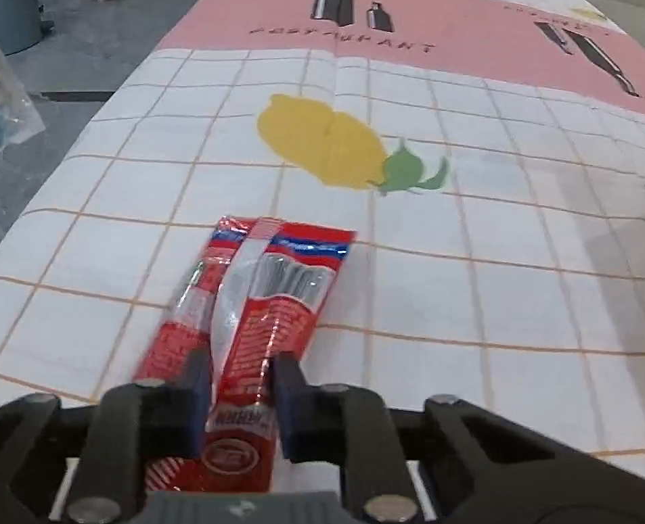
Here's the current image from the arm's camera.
- Where in the image do you see a red snack packet, and how far from the camera (in millimetres)? Write None for anything that's not in the picture.
- 252,316, 152 millimetres
- What's the camera's distance to the checked cloth at 455,207? Write None for anything that's not in the picture.
- 251 millimetres
